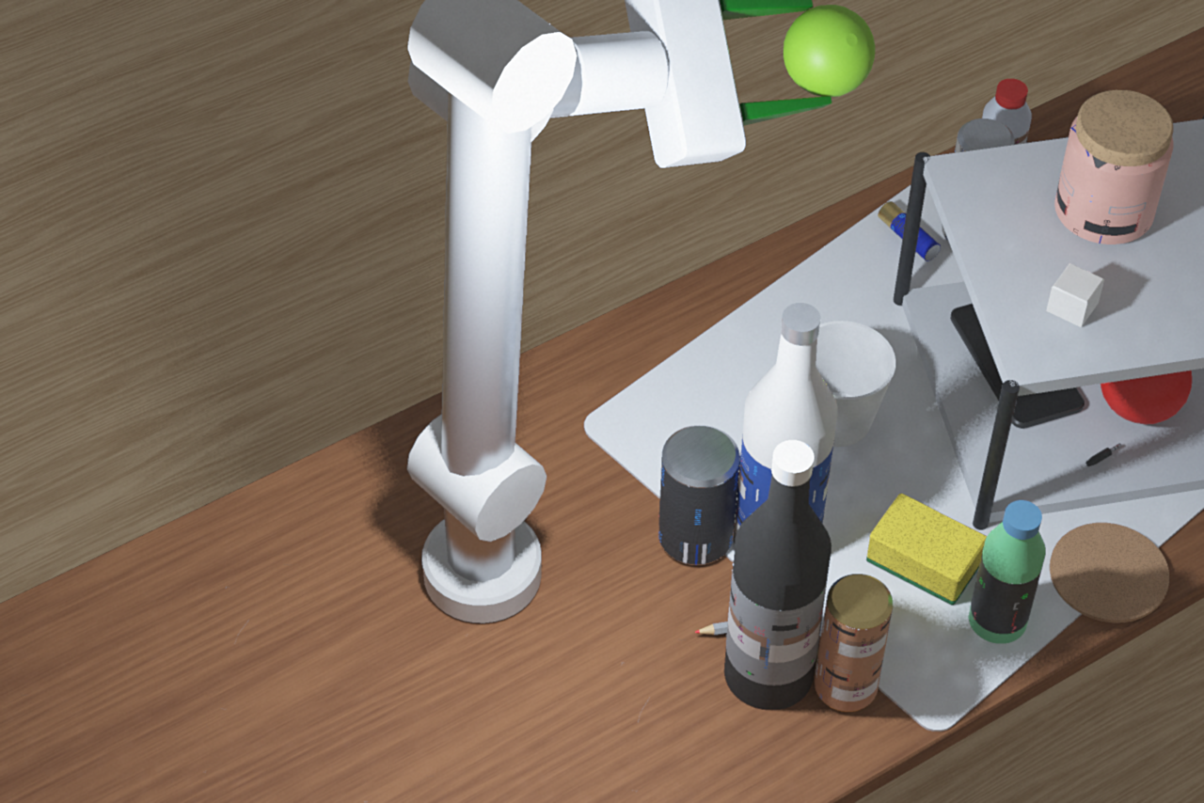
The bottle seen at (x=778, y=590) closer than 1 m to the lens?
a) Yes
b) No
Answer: b
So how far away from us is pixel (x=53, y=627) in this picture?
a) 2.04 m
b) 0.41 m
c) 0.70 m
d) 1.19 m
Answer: a
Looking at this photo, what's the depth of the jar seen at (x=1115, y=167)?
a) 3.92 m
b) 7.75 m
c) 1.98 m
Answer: c
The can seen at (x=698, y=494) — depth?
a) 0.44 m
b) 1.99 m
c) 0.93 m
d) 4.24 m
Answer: b
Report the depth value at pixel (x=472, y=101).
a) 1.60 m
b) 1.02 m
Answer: a
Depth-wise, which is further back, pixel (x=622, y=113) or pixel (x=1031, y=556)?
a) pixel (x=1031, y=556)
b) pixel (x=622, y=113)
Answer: b
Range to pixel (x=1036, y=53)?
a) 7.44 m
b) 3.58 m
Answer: b
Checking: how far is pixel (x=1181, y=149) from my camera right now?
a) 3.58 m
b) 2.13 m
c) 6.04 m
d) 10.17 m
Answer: b
